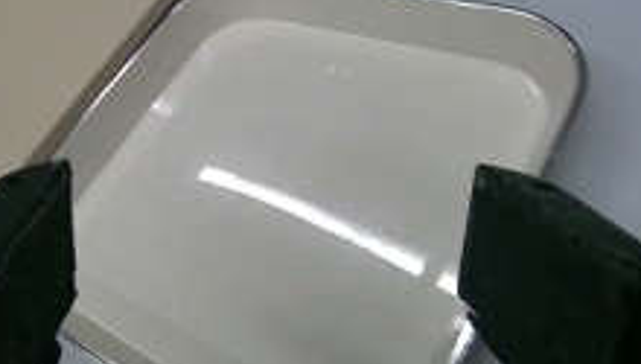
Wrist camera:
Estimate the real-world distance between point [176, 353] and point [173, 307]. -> 1.5 centimeters
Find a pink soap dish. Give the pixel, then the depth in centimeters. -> not in the image
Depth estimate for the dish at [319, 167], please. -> 20.9 centimeters
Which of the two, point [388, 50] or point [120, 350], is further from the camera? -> point [388, 50]
